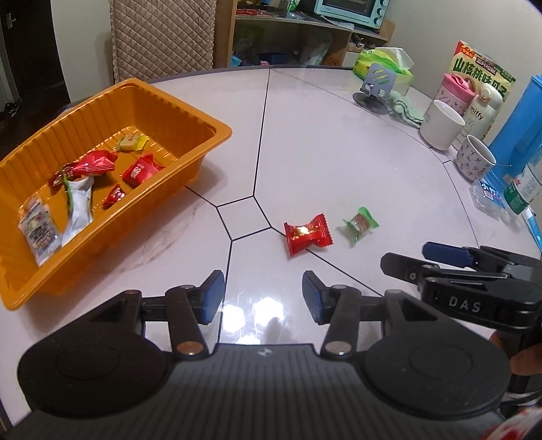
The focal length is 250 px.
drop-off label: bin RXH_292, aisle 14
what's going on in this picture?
a black gripper is over a white table with small wrapped packets on it, an orange container holding more packets on the left, and cups and other items along the right.
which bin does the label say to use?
bin RXH_292
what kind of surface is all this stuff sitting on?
it's a shiny white tabletop with dark seam lines.
Can you estimate how far the pale round bench seen at (339, 142) is from pixel (321, 255)? In cm, please. Digits only.
20.8
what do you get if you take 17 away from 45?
45 minus 17 is 28.
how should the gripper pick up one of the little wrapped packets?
pinch it gently, don't crush it
